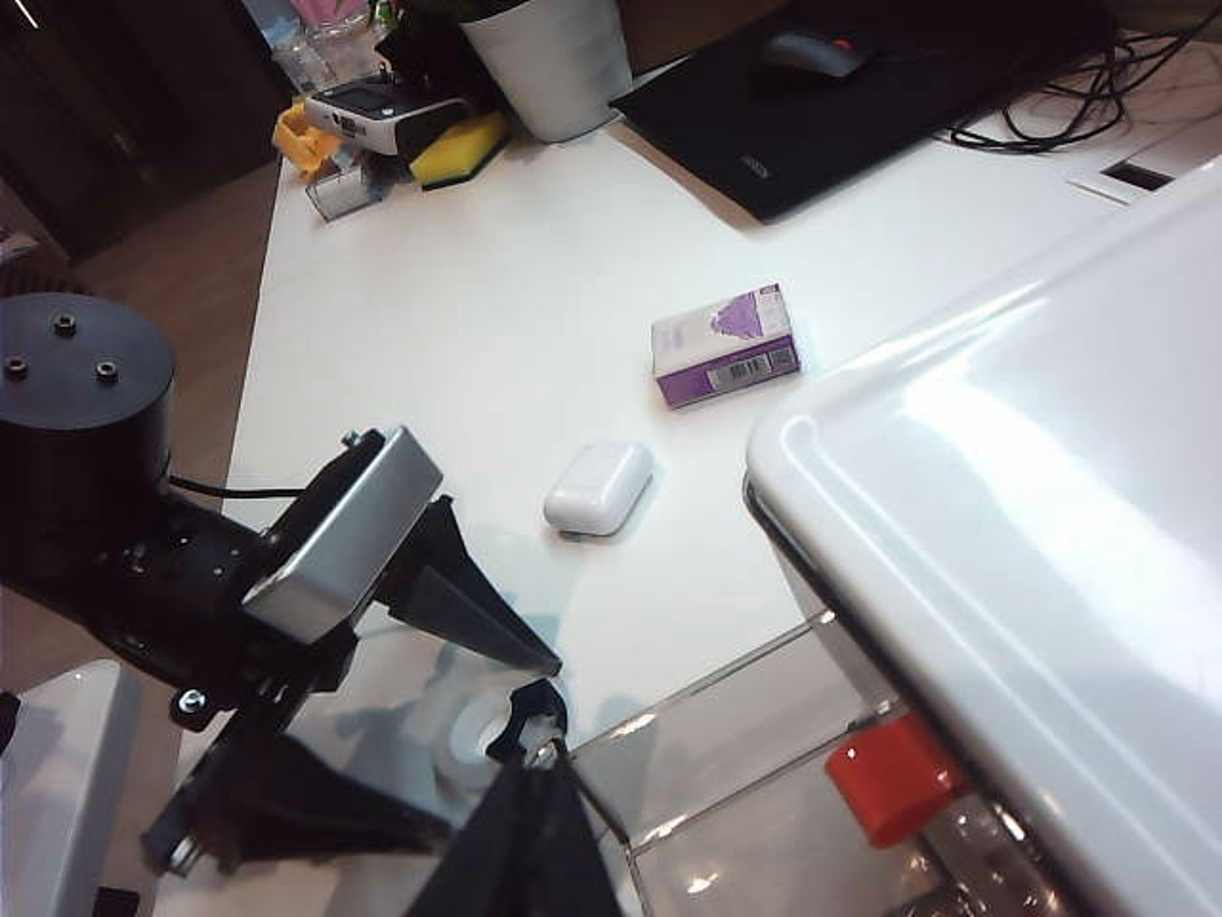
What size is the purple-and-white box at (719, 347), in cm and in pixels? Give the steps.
True span ≈ 7.3 cm
Edges: (654, 368), (789, 326)
Apparent span = √((789 - 654)² + (368 - 326)²) = 141 px
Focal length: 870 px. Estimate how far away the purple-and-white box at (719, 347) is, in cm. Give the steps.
Distance from the camera = focal length · true span / apparent span = 870 · 7.3 / 141 = 45.0 cm
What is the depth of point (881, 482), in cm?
15.5
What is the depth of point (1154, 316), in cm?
16.1
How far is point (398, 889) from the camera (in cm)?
32.0
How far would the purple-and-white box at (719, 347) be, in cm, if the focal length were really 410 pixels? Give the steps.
Distance from the camera = focal length · true span / apparent span = 410 · 7.3 / 141 = 21.2 cm
